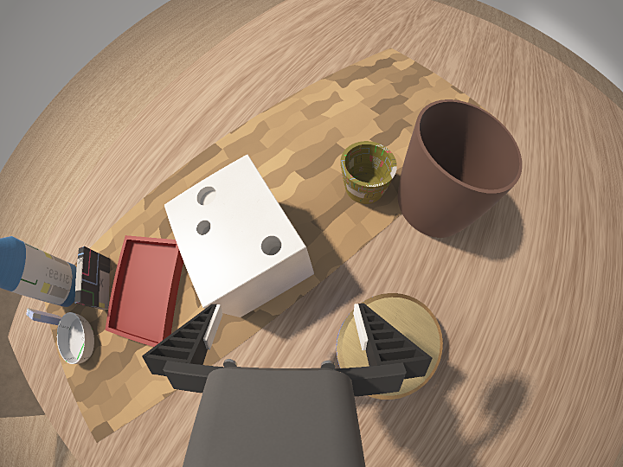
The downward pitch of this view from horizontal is 68°.
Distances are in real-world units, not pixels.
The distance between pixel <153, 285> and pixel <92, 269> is 8.1 centimetres.
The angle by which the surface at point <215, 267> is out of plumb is 90°.
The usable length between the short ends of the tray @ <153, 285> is 10.1 centimetres.
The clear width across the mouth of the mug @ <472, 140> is 8.6 centimetres.
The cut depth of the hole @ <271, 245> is 2.2 centimetres.
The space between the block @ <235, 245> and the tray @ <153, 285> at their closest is 1.9 centimetres.
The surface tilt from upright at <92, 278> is 0°.
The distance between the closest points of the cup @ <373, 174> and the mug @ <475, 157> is 0.5 centimetres.
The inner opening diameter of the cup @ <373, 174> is 4.4 centimetres.
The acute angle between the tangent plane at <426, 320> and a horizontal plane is 1°.
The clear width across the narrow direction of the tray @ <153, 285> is 7.3 centimetres.
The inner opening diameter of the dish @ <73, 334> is 6.0 centimetres.
